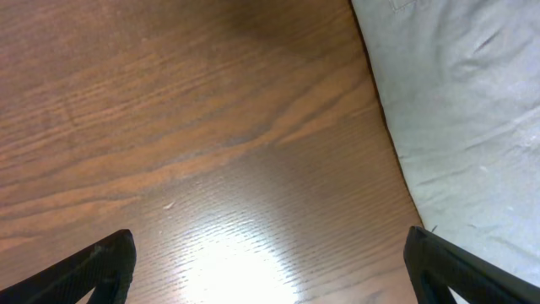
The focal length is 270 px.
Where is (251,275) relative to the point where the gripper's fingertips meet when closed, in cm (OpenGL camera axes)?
(-1.6, -9.0, -17.9)

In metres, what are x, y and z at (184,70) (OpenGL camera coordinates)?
(-0.076, 0.074, -0.251)

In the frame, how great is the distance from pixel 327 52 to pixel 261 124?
91 mm

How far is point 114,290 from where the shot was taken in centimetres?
8.6

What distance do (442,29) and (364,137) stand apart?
4.26 inches

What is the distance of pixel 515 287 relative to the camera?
2.38 inches

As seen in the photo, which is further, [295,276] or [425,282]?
[295,276]

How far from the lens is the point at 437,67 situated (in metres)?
0.228

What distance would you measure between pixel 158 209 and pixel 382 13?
0.269 m

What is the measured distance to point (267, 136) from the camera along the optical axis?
0.857 ft

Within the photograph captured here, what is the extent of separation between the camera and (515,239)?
266mm

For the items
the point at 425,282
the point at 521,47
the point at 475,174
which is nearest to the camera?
the point at 425,282

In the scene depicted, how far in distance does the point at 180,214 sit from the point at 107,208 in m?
0.069

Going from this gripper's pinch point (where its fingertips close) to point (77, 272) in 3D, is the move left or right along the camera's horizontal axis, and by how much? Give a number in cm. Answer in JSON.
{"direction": "left", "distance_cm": 4.9}

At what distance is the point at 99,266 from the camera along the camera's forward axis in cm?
7.8

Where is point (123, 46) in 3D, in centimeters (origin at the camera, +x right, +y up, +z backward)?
(-13.0, 9.5, -24.6)

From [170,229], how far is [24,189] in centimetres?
14.0

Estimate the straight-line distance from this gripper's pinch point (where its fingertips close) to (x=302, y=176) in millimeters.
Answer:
176

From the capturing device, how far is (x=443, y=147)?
9.59 inches

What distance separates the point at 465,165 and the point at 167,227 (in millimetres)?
283

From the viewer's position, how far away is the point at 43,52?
242 millimetres

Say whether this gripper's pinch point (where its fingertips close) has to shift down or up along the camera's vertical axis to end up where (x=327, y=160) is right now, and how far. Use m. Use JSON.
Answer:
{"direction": "up", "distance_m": 0.025}

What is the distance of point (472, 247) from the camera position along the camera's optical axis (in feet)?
0.887

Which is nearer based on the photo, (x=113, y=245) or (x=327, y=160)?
(x=113, y=245)

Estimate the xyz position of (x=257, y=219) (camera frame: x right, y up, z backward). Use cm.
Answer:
(-1.0, -6.7, -26.8)

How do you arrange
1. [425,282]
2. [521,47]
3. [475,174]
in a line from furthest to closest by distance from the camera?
[475,174] > [521,47] > [425,282]

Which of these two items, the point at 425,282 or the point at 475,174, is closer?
the point at 425,282
